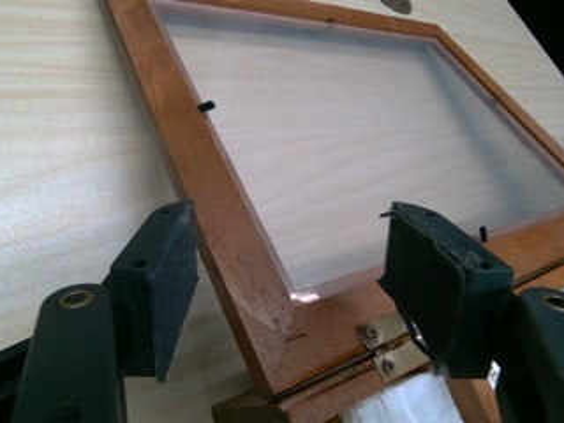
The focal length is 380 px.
<question>Not the pixel distance, the real one: how far is the point at <66, 141> from the point at <355, 177> in millimetres?</question>
<answer>140 mm.</answer>
<question>Give me the depth of the point at <66, 141>. Give it in millimetres.</question>
<answer>140 mm.</answer>
<question>Checking: how far is the point at <208, 23> from my camera right now in millimetres?</question>
<answer>207 mm.</answer>
<question>Depth estimate for the point at <226, 326>, please. Give it in millimetres.</question>
<answer>139 mm.</answer>
<question>Which is the more faraway one, the point at <540, 245> or the point at <476, 173>?</question>
<answer>The point at <476, 173>.</answer>
<question>Which one is closer up, the point at <328, 367> or the point at <355, 177>?</question>
<answer>The point at <328, 367>.</answer>
